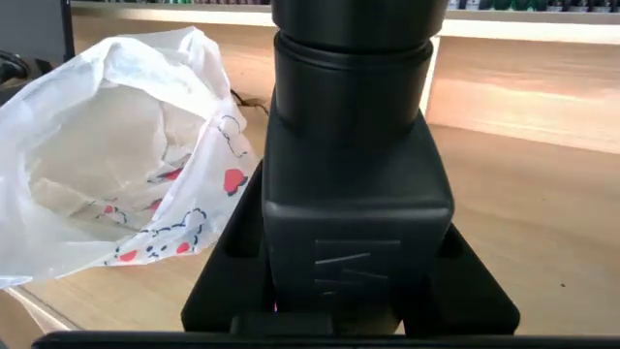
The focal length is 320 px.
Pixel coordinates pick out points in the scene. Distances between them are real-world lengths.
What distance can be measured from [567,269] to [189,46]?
1.608ft

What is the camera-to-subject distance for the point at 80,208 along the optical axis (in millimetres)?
347

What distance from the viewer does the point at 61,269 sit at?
21.9 cm

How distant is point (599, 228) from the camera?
0.323 meters

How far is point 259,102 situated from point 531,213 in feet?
1.622

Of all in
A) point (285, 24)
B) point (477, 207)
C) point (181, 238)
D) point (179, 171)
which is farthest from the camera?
point (179, 171)

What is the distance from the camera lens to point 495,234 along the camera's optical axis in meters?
0.317

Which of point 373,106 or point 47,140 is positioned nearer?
point 373,106

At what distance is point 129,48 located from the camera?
1.290 ft

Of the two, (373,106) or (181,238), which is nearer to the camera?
(373,106)

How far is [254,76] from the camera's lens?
0.648m

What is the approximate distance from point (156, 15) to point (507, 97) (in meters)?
0.576

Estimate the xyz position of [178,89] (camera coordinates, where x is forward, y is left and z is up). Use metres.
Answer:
(0.397, 0.166, 0.106)

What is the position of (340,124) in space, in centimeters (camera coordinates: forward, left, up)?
(6.5, -0.6, 1.0)

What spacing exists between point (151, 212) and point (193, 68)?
7.56 inches

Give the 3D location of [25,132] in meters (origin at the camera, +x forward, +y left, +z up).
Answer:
(0.344, 0.314, 0.046)

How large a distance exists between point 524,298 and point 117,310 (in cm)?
32.3

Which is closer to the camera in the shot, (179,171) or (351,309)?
(351,309)

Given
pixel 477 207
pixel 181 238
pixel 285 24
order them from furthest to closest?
pixel 477 207 → pixel 181 238 → pixel 285 24

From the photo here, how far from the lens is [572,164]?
16.78 inches

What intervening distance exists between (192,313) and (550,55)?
512mm

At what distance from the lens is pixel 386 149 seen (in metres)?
0.068

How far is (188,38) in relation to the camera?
42.4 centimetres
